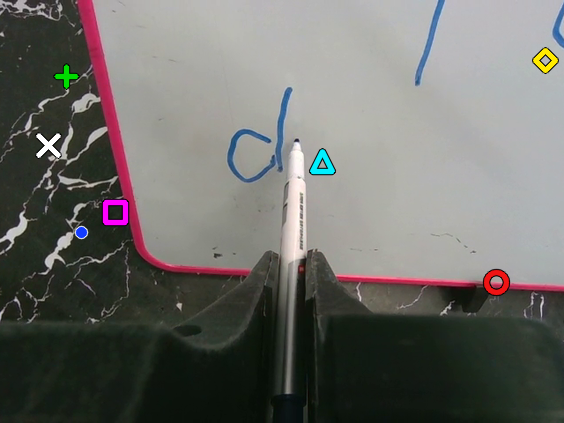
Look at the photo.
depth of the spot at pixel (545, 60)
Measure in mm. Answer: 170 millimeters
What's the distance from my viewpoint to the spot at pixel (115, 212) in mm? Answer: 303 millimeters
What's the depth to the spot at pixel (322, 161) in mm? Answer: 214 millimeters
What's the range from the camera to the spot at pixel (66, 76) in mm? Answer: 320 millimeters
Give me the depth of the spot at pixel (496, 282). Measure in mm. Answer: 287 millimeters
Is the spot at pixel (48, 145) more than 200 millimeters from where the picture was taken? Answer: Yes
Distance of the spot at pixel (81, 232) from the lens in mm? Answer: 298 millimeters
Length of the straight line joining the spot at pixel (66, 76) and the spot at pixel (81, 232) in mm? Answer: 129 millimeters
